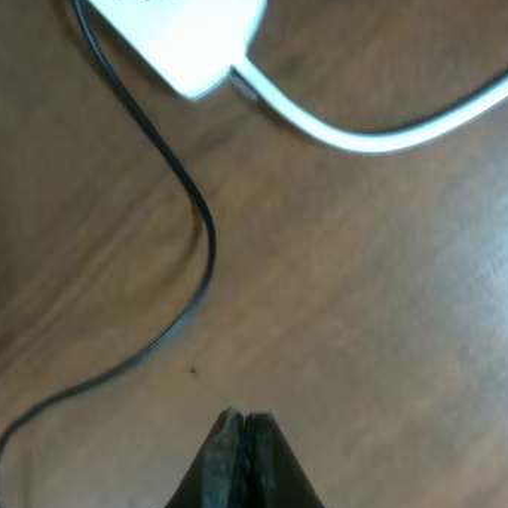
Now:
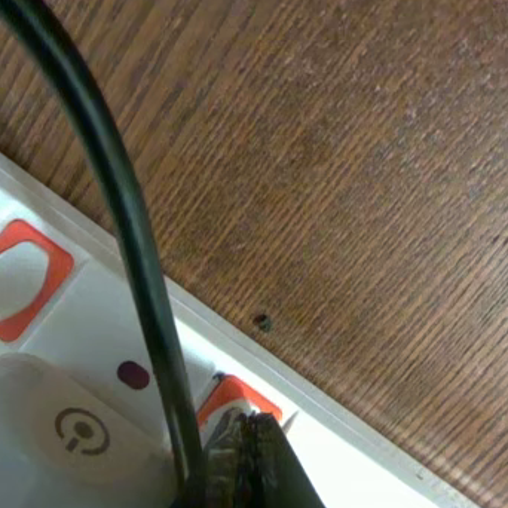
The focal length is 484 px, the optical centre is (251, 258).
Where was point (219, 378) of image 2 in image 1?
out of view
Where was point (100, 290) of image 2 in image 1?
out of view
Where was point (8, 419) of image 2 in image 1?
out of view
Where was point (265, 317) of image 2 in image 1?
out of view
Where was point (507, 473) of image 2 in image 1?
out of view
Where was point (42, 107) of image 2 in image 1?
out of view
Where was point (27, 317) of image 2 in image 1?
out of view
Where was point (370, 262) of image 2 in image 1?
out of view
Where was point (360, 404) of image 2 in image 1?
out of view
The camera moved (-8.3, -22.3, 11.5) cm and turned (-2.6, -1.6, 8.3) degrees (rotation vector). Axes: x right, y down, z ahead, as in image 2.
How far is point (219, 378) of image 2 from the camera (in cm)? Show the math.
Match in image 1: out of view, so can't triangulate
Depth by eye: about 10.2 cm
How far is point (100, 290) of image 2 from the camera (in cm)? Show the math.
Match in image 1: out of view, so can't triangulate
Depth by eye: about 9.8 cm
